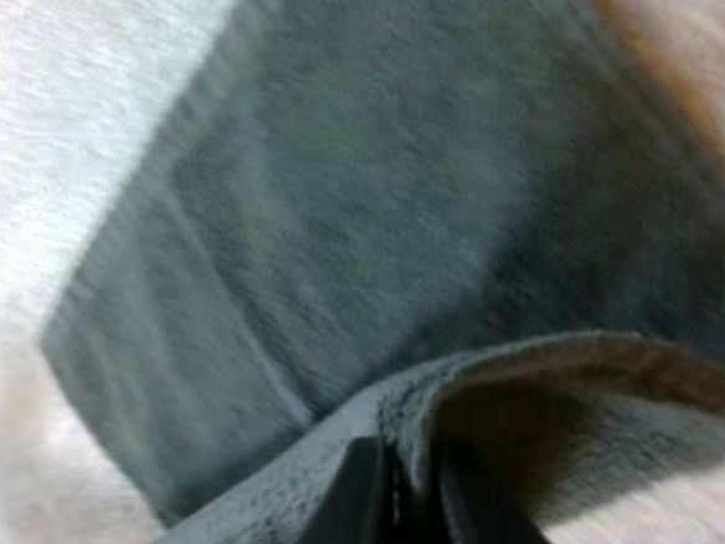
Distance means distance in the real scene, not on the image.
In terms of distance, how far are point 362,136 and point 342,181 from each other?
29 millimetres

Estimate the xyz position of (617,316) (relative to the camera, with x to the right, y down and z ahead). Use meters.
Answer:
(0.044, 0.008, 0.131)

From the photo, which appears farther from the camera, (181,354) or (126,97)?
(126,97)

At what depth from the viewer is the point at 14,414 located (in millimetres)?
420

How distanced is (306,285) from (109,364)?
152 mm

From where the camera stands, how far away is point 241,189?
175 millimetres

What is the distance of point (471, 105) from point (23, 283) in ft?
0.88

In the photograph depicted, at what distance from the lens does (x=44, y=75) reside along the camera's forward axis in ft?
0.98

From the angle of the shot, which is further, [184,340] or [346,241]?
[184,340]

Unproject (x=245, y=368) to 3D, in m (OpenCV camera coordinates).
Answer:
(-0.031, 0.025, 0.198)

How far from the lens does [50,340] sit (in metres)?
0.37

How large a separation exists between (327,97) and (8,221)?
21.3 centimetres

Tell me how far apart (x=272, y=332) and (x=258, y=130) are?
0.06 m

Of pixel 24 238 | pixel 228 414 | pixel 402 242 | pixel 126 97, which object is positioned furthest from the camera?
pixel 24 238

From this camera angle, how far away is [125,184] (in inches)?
11.39

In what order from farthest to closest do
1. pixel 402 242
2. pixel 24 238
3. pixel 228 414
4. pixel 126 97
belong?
pixel 24 238, pixel 126 97, pixel 228 414, pixel 402 242

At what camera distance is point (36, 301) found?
0.36 metres

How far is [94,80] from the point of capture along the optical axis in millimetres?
281

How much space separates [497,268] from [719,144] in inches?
2.31

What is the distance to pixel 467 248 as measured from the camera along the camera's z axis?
5.60 inches

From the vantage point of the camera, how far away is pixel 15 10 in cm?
29.7

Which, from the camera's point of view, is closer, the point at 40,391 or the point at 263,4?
the point at 263,4

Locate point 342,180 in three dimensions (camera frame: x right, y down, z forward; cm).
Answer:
(-0.4, -1.9, 15.6)
